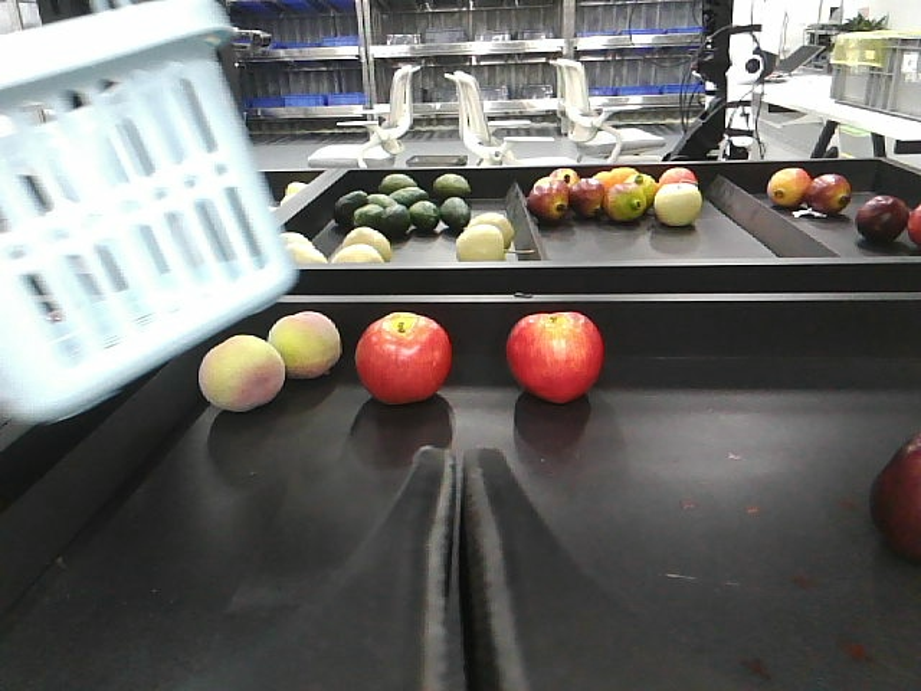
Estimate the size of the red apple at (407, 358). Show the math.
Physical span ≈ 9.6 cm
Edge pixels: (356, 358), (451, 358)
Apparent span = 451 - 356 = 95 px
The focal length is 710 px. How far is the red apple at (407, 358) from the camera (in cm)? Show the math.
Depth = focal length * physical span / apparent span = 710 * 9.6 / 95 = 71.7 cm
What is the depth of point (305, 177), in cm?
160.6
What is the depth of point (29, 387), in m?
0.357
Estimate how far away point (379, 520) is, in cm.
56.3
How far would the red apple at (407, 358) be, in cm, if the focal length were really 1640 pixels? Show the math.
Depth = focal length * physical span / apparent span = 1640 * 9.6 / 95 = 165.7 cm
